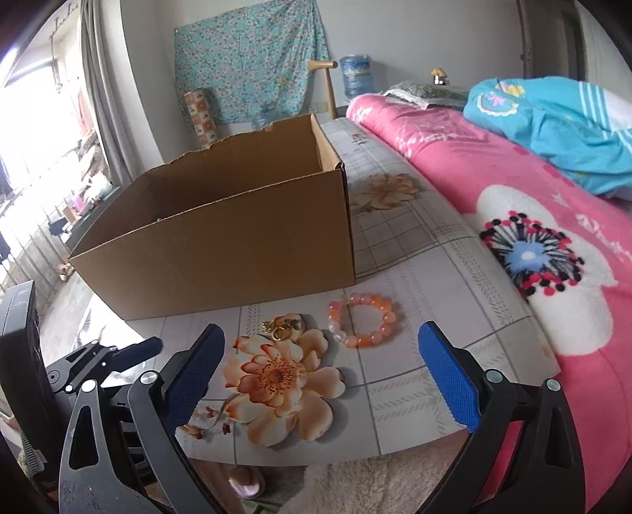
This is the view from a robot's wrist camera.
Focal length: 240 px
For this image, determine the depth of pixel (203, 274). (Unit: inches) Maybe 7.5 inches.
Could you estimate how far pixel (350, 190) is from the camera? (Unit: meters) I'd say 0.333 meters.
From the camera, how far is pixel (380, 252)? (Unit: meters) Its depth is about 0.235 meters.
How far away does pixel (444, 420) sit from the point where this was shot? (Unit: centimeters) 12.3 centimeters from the camera.
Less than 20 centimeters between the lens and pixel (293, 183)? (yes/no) yes
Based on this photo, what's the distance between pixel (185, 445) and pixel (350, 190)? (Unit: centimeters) About 35.5 centimeters.
